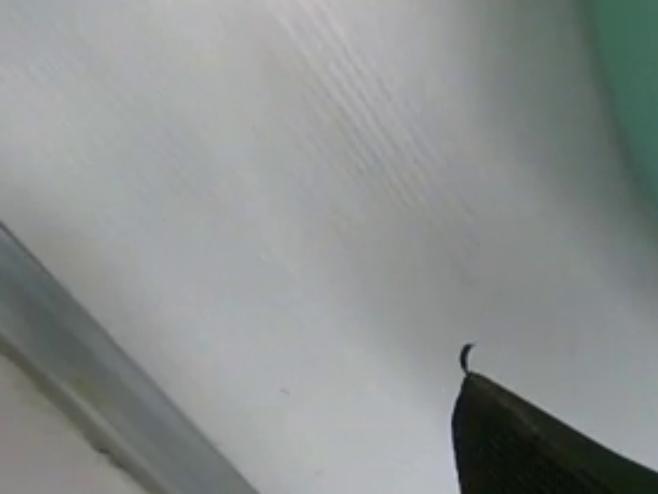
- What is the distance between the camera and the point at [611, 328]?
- The depth is 376 mm.
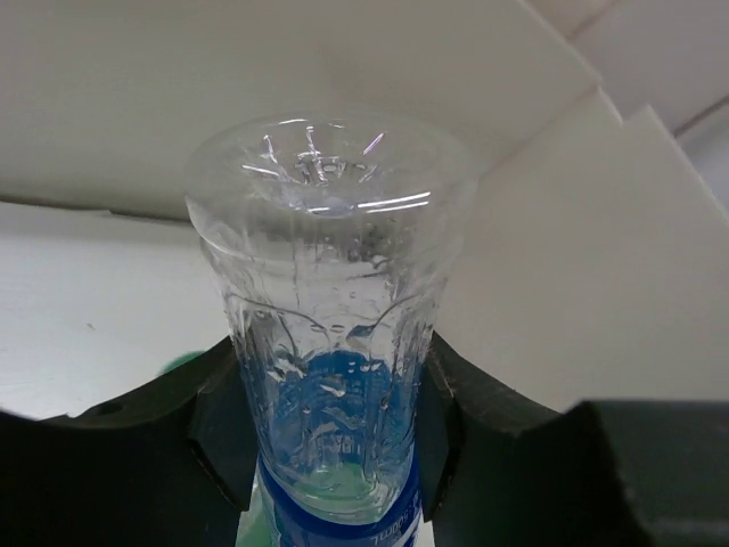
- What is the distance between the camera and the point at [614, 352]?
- The depth is 705 mm.
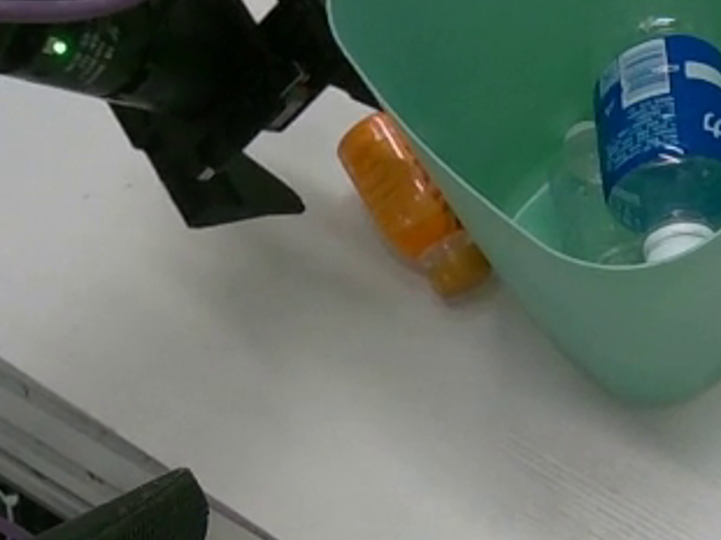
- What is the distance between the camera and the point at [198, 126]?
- The depth is 483 mm.
